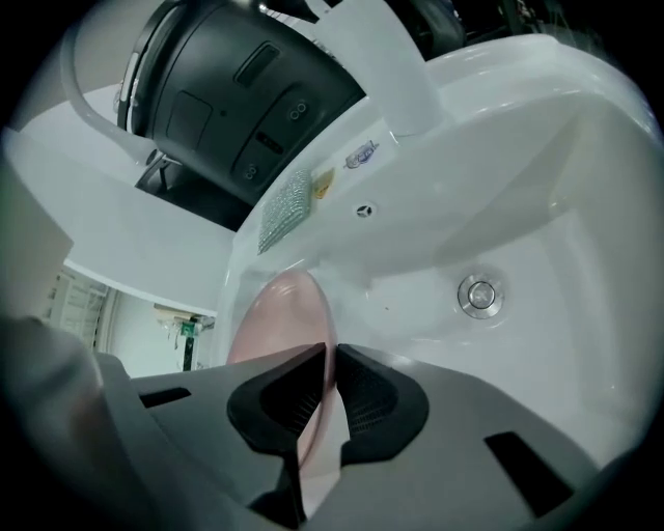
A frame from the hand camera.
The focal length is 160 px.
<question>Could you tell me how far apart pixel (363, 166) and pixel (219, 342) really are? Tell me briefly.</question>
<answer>Somewhere around 15.7 inches.</answer>
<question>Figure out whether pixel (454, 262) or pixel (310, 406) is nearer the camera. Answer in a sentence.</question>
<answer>That's pixel (310, 406).</answer>
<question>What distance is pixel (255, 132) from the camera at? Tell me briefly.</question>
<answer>Somewhere near 12.7 inches.</answer>
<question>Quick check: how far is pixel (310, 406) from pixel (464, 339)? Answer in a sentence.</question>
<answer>It's about 7.7 inches.</answer>
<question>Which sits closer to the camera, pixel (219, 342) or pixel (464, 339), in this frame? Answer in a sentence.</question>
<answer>Pixel (464, 339) sits closer.</answer>
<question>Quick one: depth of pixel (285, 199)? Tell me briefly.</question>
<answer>Approximately 8.1 inches.</answer>
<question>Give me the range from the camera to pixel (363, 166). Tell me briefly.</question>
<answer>Maybe 5.3 inches.</answer>
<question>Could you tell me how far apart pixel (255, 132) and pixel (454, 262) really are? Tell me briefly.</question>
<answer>Just about 21.1 inches.</answer>
